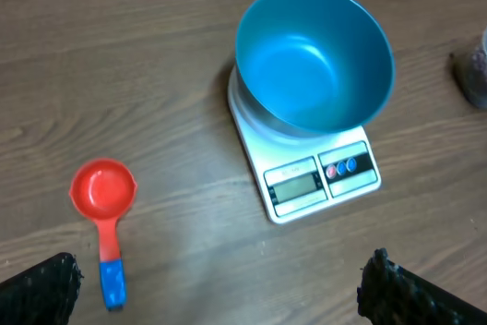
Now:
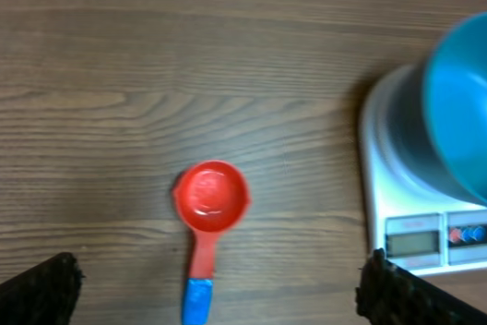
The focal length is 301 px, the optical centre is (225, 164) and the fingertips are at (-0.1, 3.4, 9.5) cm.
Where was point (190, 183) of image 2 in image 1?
[83, 183]
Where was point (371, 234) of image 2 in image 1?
[260, 190]
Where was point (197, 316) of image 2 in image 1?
[116, 294]
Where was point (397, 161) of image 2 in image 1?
[258, 123]
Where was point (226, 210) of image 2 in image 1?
[118, 198]
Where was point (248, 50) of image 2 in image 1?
[121, 67]
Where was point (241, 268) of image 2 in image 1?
[150, 246]
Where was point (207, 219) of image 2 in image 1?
[104, 209]
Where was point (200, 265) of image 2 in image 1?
[105, 250]
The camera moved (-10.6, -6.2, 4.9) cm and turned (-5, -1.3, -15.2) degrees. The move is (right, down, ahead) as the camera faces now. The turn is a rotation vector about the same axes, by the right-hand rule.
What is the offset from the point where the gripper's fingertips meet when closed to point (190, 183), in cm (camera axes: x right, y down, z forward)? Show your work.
In image 1: (83, 183)
Lens distortion: small
With the camera's turn undone = (83, 183) rotated by (5, 1.3, 15.2) degrees = (94, 120)
Shift in x = 94 − 190 = -96 px
Pixels from centre = 94 − 225 = -131 px
Depth = (focal length × move right − pixels from centre × move ahead) ÷ shift = (301 × (-10.6) − (-131) × 4.9) ÷ (-96) = (-3190.6 − (-641.9)) ÷ (-96) = -2548.7 ÷ (-96) = 26.5 cm
Right of the camera = (x − centre x) × depth ÷ focal length = (190 − 225) × 26.5 ÷ 301 = -3.1 cm
Down from the camera = (y − centre y) × depth ÷ focal length = (183 − 164) × 26.5 ÷ 301 = 1.7 cm
From the fingertips = (right, down, depth) − fingertips = (-3.1, 1.7, 26.5) − (-0.1, 3.4, 9.5) = (-3.0, -1.7, 17.0) cm
Would closing now pinch that exact spot? no
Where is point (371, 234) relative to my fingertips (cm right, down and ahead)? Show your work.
In image 1: (260, 190)
Lens distortion: small
With the camera's turn undone = (260, 190) rotated by (5, 1.3, 15.2) degrees = (262, 173)
Shift in x = 262 − 371 = -109 px
Pixels from centre = 262 − 225 = 37 px
Depth = (focal length × move right − pixels from centre × move ahead) ÷ shift = (301 × (-10.6) − 37 × 4.9) ÷ (-109) = (-3190.6 − 181.3) ÷ (-109) = -3371.9 ÷ (-109) = 30.9 cm
Right of the camera ≈ 15.1 cm
Down from the camera ≈ 7.3 cm
From the fingertips = (right, down, depth) − fingertips = (15.1, 7.3, 30.9) − (-0.1, 3.4, 9.5) = (15.2, 3.9, 21.4) cm
Would closing now pinch that exact spot? no
